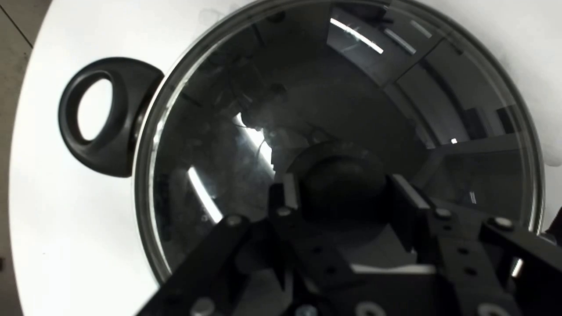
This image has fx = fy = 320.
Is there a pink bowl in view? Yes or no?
no

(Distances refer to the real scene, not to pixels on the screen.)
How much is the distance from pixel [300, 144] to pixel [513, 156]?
A straight line from pixel [300, 144] to pixel [513, 156] would be 132 mm long.

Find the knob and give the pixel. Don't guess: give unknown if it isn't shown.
[342, 180]

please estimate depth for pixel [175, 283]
The range from the camera to pixel [175, 283] is 90 mm.

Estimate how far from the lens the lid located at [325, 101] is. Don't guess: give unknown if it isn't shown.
The estimated depth of the lid located at [325, 101] from the camera is 208 mm.

